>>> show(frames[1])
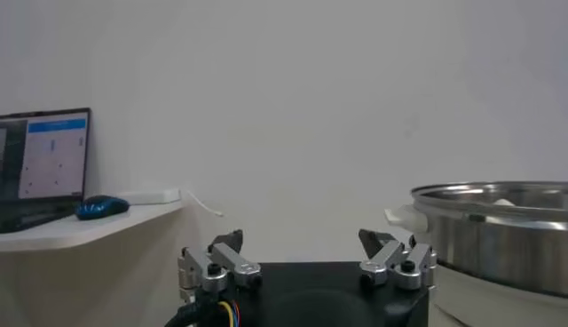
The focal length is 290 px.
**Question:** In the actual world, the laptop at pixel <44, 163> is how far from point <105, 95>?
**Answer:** 21.9 centimetres

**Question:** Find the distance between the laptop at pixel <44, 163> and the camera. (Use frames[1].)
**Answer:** 69.8 centimetres

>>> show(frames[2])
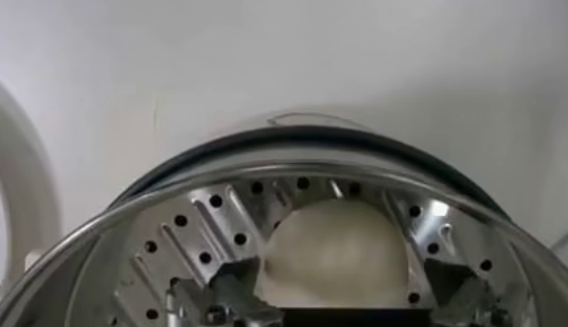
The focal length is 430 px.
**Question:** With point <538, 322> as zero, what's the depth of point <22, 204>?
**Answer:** 14.4 centimetres

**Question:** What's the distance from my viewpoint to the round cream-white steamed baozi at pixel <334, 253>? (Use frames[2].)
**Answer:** 22.9 centimetres

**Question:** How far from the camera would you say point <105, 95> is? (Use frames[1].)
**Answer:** 70.8 centimetres

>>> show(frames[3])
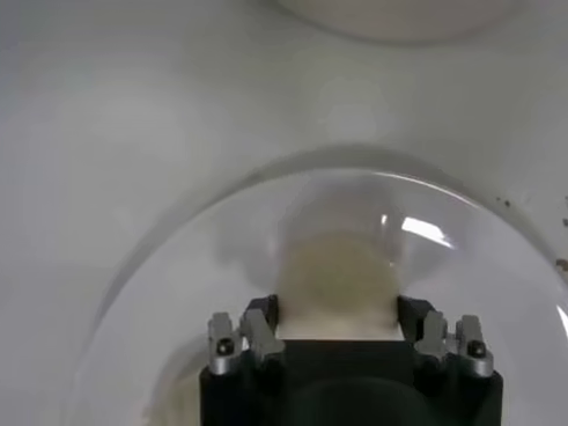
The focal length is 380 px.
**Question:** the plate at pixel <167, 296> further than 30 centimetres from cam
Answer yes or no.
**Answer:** no

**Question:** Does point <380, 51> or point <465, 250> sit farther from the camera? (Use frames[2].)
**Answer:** point <380, 51>

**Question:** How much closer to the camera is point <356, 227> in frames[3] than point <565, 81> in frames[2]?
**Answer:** 13.1 centimetres

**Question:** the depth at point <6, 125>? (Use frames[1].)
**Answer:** 72.2 centimetres

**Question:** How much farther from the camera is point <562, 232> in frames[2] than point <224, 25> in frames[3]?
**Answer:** 12.7 centimetres

